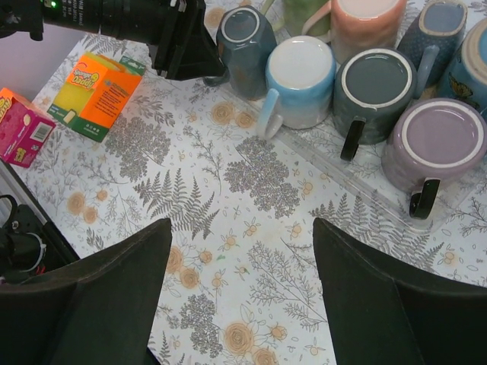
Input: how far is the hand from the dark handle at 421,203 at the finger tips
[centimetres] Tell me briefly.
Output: Close to 24.5cm.
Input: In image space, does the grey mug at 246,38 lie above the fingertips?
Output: Yes.
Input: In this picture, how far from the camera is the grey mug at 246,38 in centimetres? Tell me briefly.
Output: 34.9cm, roughly.
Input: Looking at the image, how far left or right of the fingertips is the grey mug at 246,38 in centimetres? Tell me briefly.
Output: About 0.3cm right, I think.
